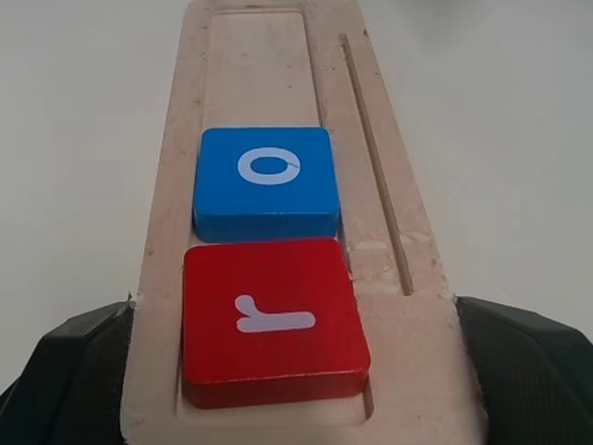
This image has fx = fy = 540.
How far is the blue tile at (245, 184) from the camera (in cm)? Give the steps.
Real size ≈ 3.0 cm
Endpoints: (195, 185), (335, 183)
Size in pixels = sqrt((335 - 195)^2 + (185 - 183)^2) = 140 px
Distance from the camera = focal length * real size / size in pixels = 540 * 3.0 / 140 = 11.6 cm
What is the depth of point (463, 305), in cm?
9.7
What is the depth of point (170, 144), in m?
0.134
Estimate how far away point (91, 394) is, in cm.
7.8
